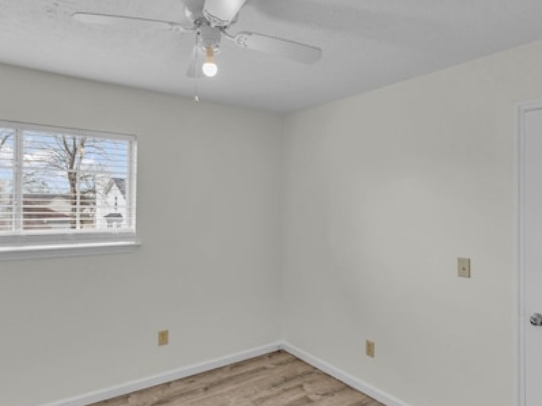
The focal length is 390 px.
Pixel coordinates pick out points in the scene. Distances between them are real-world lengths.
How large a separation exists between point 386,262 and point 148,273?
1.85 m

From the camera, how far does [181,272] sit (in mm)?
3278

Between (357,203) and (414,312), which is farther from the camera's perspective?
(357,203)

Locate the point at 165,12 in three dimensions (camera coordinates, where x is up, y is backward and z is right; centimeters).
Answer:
(86, -181, -48)

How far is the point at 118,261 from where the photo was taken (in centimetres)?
298

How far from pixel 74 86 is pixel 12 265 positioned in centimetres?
128

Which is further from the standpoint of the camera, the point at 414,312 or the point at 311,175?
the point at 311,175

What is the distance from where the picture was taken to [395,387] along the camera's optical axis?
2731 mm

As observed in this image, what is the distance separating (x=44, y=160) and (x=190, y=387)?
2.01 metres

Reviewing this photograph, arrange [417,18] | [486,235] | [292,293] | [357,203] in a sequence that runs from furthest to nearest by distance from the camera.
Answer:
[292,293] → [357,203] → [486,235] → [417,18]

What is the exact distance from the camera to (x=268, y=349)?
3.75 metres

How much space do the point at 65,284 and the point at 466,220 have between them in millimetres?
2706

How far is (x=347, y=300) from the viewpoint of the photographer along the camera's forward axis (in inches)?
124

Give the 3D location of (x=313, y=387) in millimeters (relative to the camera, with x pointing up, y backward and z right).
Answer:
(-1483, -3067, 345)

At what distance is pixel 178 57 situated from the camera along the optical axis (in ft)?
7.74

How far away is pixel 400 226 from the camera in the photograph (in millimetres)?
2729

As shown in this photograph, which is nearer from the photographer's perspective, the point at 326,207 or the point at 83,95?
the point at 83,95

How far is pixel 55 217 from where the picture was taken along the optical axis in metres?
2.79

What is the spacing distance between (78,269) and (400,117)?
2535mm

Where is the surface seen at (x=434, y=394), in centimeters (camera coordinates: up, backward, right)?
(-126, -247, 108)

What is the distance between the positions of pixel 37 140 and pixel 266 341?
257 centimetres

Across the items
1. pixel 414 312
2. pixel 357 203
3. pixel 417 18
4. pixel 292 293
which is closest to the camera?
pixel 417 18

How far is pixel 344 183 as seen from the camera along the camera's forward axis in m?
3.19
